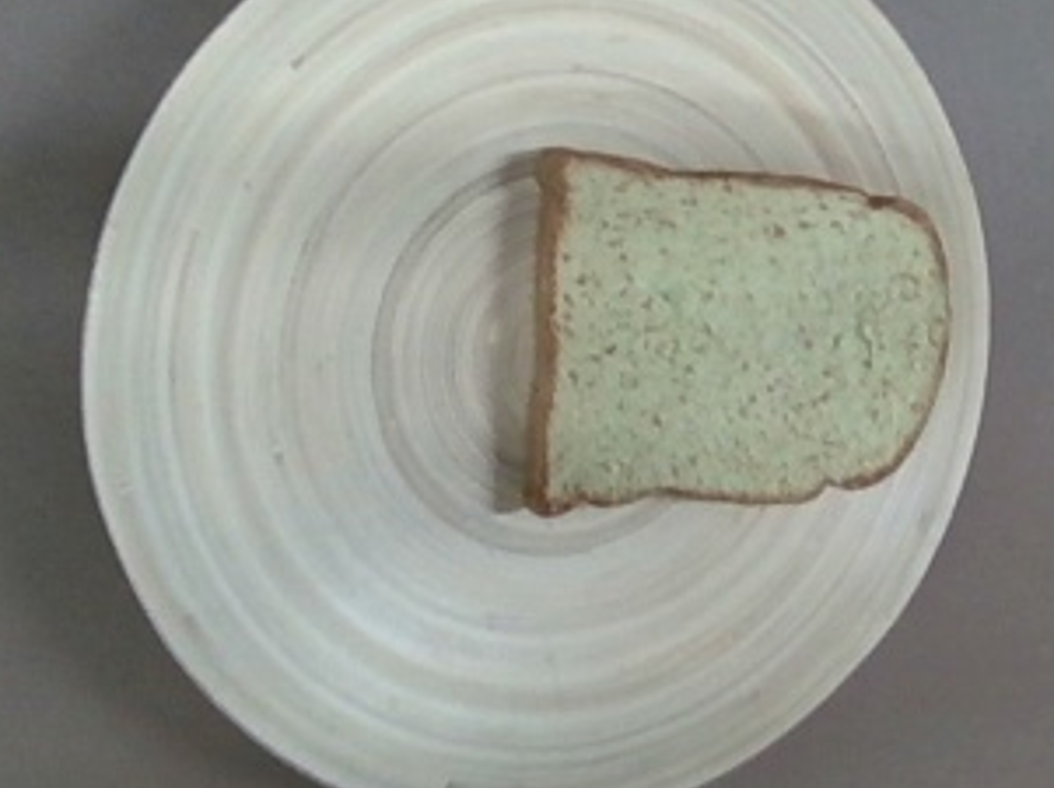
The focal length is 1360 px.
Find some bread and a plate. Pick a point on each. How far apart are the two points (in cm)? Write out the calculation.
Bread: pixel (740, 327), depth ≈ 45.3 cm
Plate: pixel (313, 274), depth ≈ 40.6 cm
Offset across the image ≈ 13.0 cm
Depth offset = 45.3 − 40.6 = 4.7 cm
Total distance = √(offset across the image² + depth offset²) = √(13.0² + 4.7²) = 13.8 cm
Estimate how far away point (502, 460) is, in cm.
45.3
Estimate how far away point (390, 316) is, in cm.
42.5
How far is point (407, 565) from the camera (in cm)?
43.8
